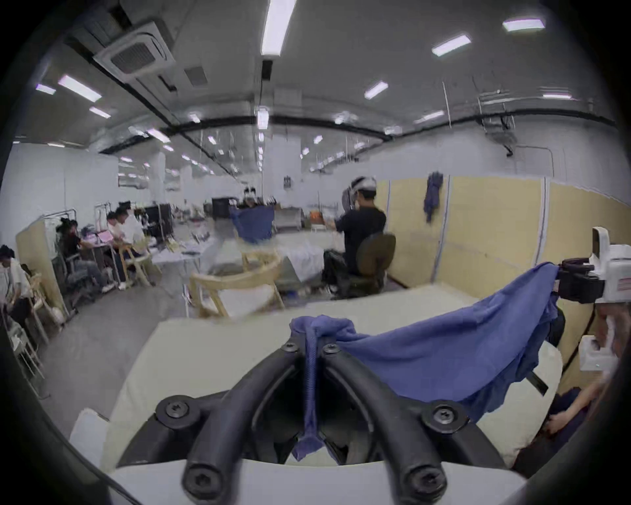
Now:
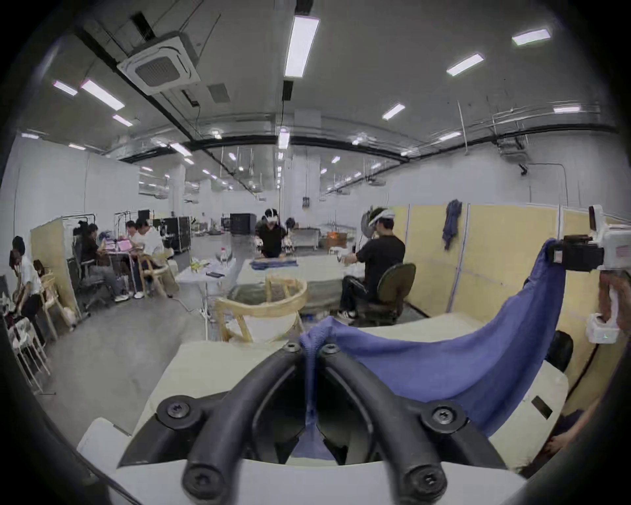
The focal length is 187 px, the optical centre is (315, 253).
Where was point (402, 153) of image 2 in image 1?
[385, 131]
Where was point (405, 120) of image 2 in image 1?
[388, 99]
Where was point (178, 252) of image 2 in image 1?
[161, 240]
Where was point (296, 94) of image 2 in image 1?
[276, 74]
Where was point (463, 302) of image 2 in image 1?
[446, 272]
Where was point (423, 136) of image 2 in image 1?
[406, 115]
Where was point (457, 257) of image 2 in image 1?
[440, 229]
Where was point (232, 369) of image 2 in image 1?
[206, 345]
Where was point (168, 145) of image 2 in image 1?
[146, 133]
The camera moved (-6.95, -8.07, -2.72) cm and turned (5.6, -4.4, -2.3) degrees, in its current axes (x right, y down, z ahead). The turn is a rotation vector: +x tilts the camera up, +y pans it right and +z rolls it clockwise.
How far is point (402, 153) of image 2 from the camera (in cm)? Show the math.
Same point in image 1: (385, 131)
Lens distortion: too large to triangulate
Depth ≈ 683.0 cm
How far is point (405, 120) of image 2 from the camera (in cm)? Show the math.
Same point in image 1: (388, 99)
Lens distortion: too large to triangulate
Depth ≈ 572.0 cm
